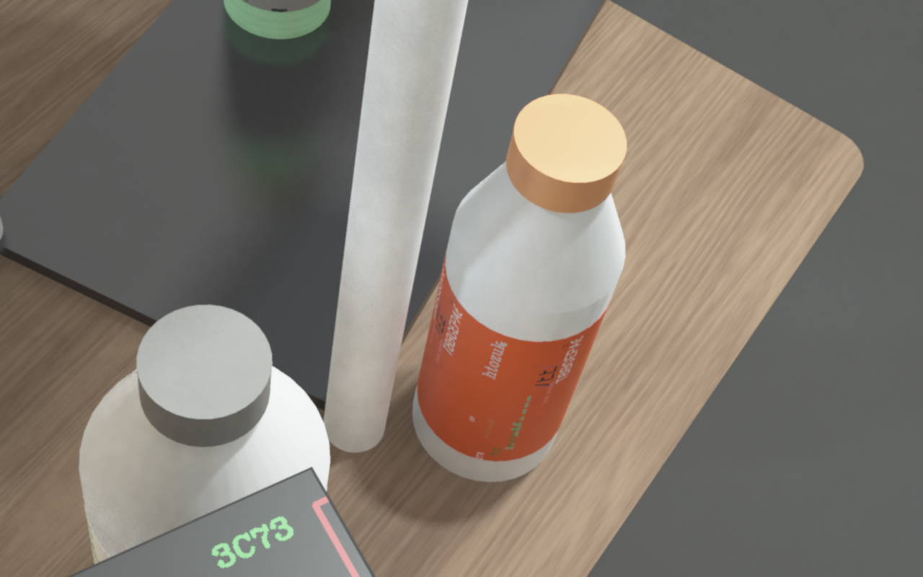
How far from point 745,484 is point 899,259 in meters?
0.126

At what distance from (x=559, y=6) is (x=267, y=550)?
0.396m

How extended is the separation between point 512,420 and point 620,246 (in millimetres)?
74

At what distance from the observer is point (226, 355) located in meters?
0.328

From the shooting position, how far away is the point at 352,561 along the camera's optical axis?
26.1 cm

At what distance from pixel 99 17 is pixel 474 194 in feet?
0.787

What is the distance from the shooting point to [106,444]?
34.9cm

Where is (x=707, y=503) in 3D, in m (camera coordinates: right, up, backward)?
(0.084, -0.073, -0.496)

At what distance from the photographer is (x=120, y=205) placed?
52.4 centimetres

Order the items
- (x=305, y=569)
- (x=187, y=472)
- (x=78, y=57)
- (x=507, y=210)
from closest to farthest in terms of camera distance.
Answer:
(x=305, y=569) < (x=187, y=472) < (x=507, y=210) < (x=78, y=57)

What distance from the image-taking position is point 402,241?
1.282ft

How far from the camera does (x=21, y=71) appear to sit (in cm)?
56.1

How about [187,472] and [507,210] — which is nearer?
[187,472]

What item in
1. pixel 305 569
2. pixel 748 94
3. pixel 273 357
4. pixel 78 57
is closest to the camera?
pixel 305 569

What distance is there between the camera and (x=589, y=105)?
38.8cm

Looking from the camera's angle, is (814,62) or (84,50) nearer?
(84,50)

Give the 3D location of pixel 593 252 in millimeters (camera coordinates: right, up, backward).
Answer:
(36, 10, -398)

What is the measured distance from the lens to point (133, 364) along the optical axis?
0.495 metres

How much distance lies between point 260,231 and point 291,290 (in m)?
0.027

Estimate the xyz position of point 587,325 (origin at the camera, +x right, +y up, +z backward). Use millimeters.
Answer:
(36, -11, -419)

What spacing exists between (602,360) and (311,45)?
174mm

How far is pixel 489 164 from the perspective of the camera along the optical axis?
0.558m

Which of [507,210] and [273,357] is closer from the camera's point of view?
[507,210]
